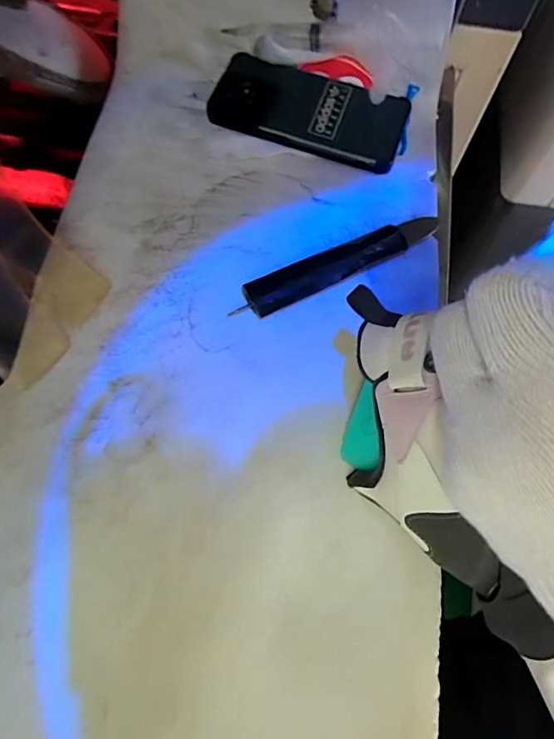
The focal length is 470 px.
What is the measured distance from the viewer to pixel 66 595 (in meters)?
0.268

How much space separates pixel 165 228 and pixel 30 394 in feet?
0.524

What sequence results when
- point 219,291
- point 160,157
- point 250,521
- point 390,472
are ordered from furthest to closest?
point 160,157 > point 219,291 > point 250,521 > point 390,472

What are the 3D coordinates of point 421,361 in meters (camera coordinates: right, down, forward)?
(0.073, -0.004, 0.237)

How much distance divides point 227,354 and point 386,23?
0.308m

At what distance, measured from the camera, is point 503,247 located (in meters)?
0.774

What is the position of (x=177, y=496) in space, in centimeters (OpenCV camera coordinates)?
(-6.1, 7.8, 29.3)

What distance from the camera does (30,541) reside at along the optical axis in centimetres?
27.6

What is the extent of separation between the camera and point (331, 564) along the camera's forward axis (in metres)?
0.284

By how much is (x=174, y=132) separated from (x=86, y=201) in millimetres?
100

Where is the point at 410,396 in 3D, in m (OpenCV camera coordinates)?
(0.068, 0.014, 0.243)

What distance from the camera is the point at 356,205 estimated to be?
0.395m

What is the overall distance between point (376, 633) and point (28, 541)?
207 millimetres

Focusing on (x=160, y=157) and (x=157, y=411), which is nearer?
(x=157, y=411)

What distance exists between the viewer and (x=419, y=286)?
1.186ft

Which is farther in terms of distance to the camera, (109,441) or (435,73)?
(435,73)

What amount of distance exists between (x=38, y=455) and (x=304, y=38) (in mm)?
403

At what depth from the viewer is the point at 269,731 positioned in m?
0.244

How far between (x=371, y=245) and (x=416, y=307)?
0.058 m

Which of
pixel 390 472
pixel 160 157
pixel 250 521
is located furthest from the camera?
pixel 160 157

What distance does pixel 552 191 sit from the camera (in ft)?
2.260

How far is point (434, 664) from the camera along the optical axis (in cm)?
26.6
